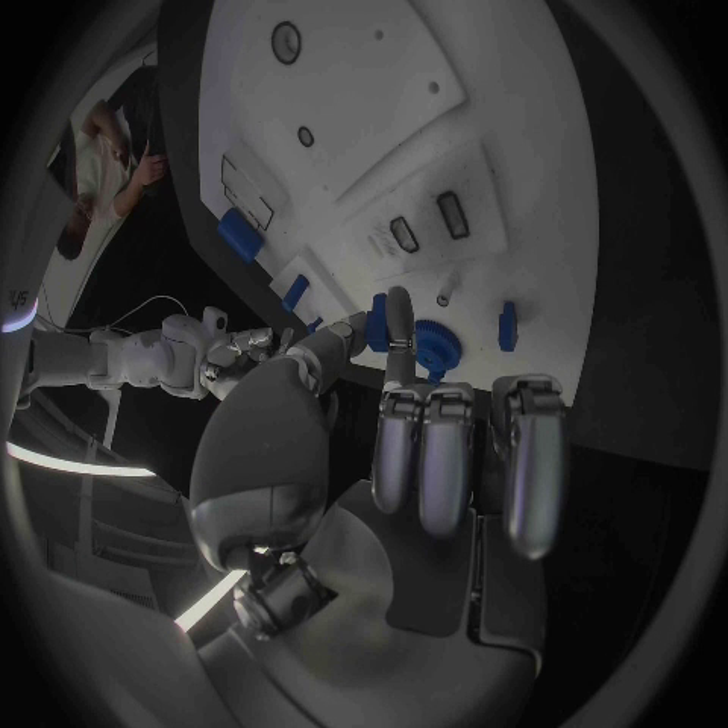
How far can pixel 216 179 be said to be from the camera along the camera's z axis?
6.67 inches

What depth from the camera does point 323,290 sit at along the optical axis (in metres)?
0.225

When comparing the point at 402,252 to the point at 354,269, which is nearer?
the point at 402,252

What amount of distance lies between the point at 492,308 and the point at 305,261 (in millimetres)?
179

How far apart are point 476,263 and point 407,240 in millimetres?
47

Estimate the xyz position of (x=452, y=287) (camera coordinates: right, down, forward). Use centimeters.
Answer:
(6.3, -4.6, 13.8)

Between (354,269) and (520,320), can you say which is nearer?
(520,320)

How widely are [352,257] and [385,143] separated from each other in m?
0.099

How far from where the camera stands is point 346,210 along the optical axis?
5.39 inches

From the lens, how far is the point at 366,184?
11.3 centimetres

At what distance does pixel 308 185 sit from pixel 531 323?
186 millimetres

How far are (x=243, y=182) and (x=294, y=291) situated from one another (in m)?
0.108

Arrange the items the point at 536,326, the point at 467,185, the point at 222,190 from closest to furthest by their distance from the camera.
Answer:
the point at 467,185 < the point at 536,326 < the point at 222,190

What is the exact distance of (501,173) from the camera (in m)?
0.068

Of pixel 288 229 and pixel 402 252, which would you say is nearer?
pixel 402 252

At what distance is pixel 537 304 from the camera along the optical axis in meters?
0.103

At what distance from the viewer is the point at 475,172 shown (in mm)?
69

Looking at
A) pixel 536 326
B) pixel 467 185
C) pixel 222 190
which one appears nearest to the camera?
pixel 467 185

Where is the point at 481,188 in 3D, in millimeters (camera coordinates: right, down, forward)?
(54, -66, 73)

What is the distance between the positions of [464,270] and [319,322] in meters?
0.220

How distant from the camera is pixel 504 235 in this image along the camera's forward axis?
0.083 m

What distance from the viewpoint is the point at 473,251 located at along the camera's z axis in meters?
0.101

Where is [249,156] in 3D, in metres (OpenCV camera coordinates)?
(-0.100, -0.142, 0.123)
